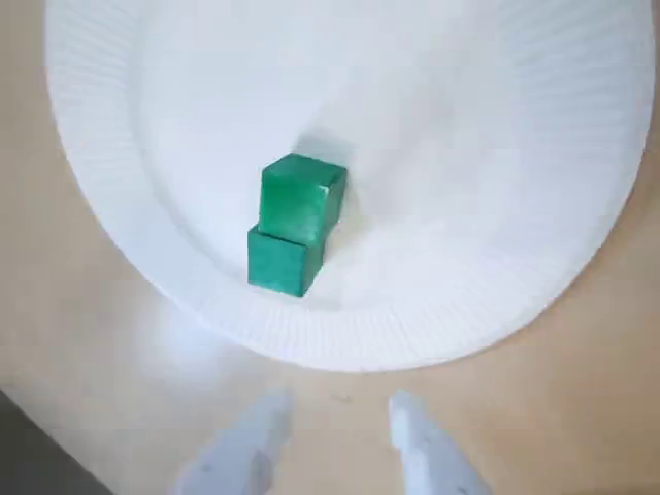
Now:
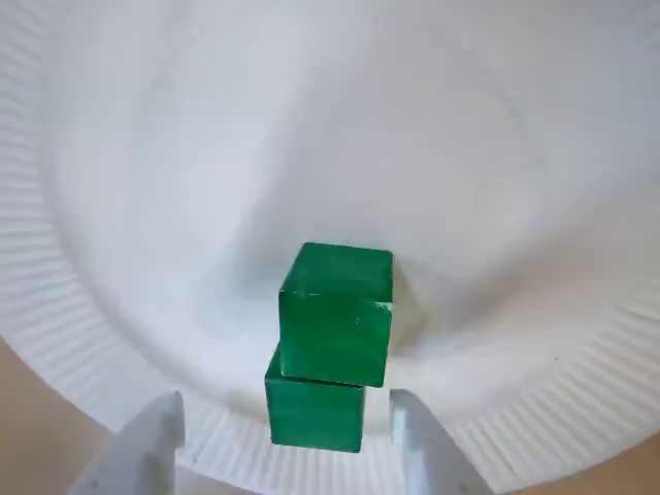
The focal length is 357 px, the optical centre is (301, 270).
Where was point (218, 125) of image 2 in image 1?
[220, 79]
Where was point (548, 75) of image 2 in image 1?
[427, 76]
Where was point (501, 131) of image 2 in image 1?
[396, 111]
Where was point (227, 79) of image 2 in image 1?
[229, 50]
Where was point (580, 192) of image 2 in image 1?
[446, 161]
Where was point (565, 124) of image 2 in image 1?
[437, 111]
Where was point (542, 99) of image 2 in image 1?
[423, 92]
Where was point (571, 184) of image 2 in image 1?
[441, 154]
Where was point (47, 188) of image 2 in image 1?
[108, 107]
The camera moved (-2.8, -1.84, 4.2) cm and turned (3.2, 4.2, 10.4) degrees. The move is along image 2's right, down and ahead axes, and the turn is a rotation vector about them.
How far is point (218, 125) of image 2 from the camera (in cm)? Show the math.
Same point in image 1: (220, 79)
Lens distortion: small
Without the rotation = (220, 79) rotated by (-3.2, -4.2, -10.4) degrees = (163, 120)
Disparity in x = 163 - 218 = -55 px
Pixels from centre = 163 - 301 = -138 px
Depth = (focal length * move right - pixels from centre * move ahead) / disparity = (357 * (-2.8) - (-138) * 4.2) / (-55) = (-999.6 - (-579.6)) / (-55) = -420 / (-55) = 7.6 cm
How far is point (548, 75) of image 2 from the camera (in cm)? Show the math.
Same point in image 1: (427, 76)
Lens distortion: small
Without the rotation = (427, 76) rotated by (-3.2, -4.2, -10.4) degrees = (362, 88)
Disparity in x = 362 - 548 = -186 px
Pixels from centre = 362 - 301 = 61 px
Depth = (focal length * move right - pixels from centre * move ahead) / disparity = (357 * (-2.8) - 61 * 4.2) / (-186) = (-999.6 - 256.2) / (-186) = -1255.8 / (-186) = 6.8 cm
